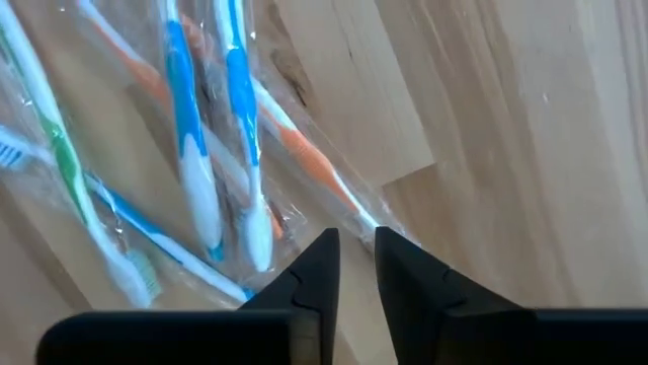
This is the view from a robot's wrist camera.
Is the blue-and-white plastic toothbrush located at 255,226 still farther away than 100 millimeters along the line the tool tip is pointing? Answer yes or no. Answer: No
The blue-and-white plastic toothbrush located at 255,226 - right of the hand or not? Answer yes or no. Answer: No
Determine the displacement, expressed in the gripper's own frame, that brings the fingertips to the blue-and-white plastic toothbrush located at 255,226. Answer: 49 millimeters left; 24 millimeters down; 52 millimeters forward
